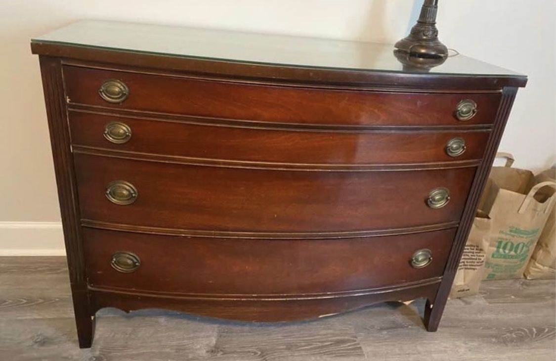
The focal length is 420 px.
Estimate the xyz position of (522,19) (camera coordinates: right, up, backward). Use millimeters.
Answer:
(968, 635, -1659)

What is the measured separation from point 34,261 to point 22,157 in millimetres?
431

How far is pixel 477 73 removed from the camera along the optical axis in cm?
113

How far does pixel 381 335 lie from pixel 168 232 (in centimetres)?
89

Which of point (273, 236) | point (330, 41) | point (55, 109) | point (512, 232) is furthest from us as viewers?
point (512, 232)

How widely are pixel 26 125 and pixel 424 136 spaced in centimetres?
138

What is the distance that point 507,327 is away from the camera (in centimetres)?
167

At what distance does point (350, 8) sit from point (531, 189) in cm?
104

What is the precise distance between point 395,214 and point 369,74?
45 cm

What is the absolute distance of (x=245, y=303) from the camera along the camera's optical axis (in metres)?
1.31

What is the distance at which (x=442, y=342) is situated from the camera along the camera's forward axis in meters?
1.55

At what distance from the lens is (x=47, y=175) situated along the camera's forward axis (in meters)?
1.62

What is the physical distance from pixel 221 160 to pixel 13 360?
0.93 m

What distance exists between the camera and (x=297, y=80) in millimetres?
1007

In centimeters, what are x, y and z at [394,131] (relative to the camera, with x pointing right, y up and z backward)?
(31, 13, -112)

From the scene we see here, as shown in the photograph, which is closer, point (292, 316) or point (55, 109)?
point (55, 109)

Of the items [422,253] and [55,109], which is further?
[422,253]

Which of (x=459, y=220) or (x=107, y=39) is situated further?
(x=459, y=220)

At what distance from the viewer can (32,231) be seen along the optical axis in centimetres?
169

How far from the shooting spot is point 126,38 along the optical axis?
1102 mm

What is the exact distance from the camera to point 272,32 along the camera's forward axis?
1512 millimetres

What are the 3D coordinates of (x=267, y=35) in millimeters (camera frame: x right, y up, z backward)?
(-35, 493, -1434)

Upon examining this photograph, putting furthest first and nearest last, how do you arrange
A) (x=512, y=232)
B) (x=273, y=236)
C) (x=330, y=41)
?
(x=512, y=232) > (x=330, y=41) > (x=273, y=236)
